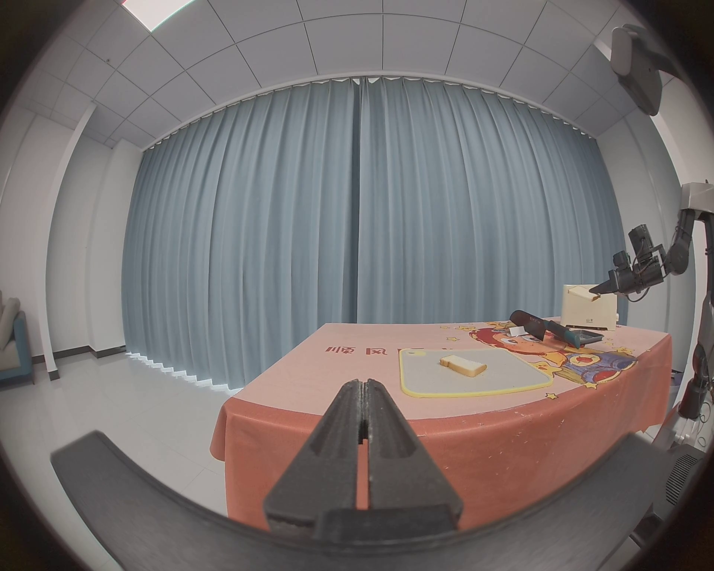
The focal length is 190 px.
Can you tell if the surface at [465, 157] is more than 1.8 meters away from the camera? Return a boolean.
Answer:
false
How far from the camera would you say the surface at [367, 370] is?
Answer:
about 0.33 meters
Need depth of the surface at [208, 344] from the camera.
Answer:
about 1.35 meters
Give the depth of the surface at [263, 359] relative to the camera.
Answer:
about 1.34 meters
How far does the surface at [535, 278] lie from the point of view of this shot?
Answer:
about 1.16 meters
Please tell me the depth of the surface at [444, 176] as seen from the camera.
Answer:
about 1.20 meters
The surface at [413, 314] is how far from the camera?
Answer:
about 1.25 meters
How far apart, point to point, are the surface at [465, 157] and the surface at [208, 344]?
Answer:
about 2.57 meters
